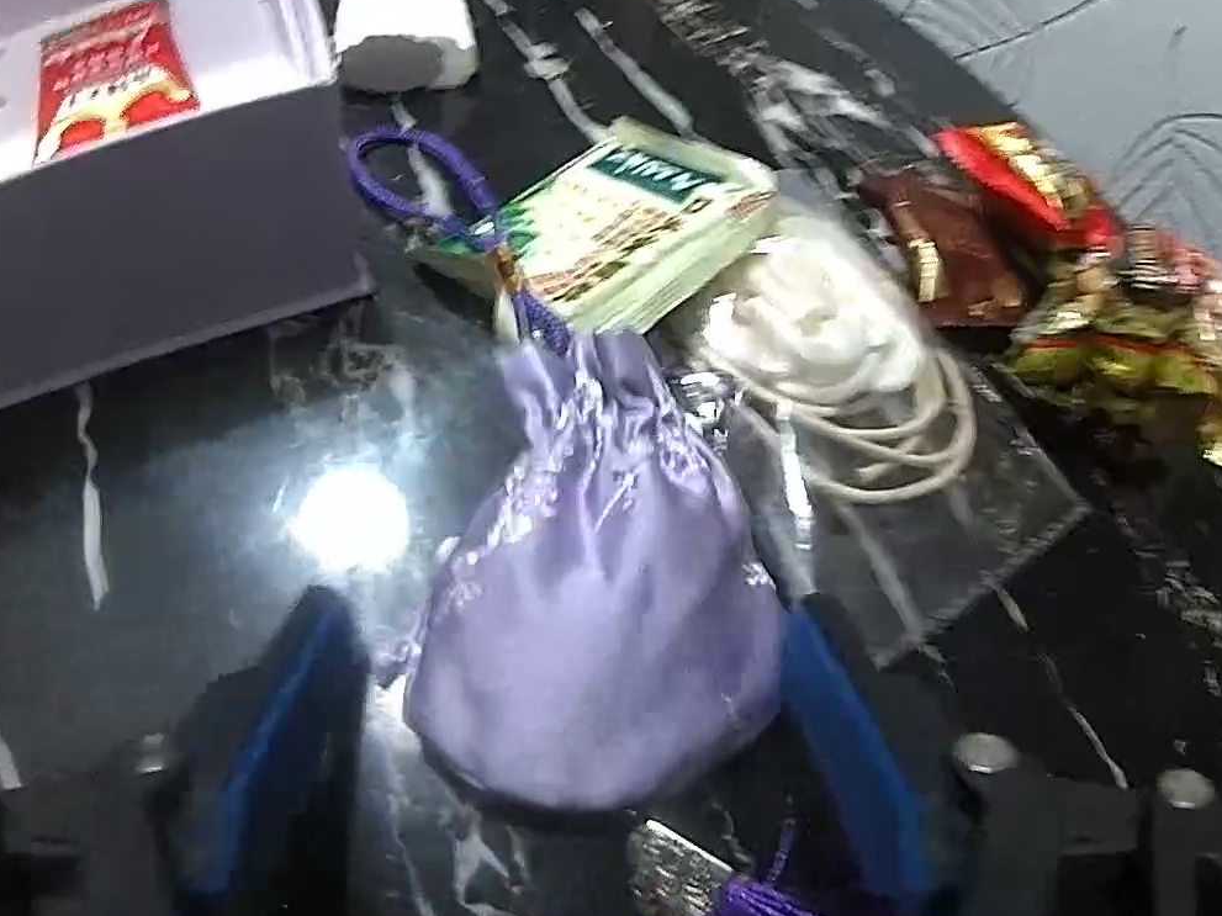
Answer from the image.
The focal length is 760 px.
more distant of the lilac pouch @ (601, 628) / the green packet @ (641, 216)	The green packet
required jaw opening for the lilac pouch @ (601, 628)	2.0 inches
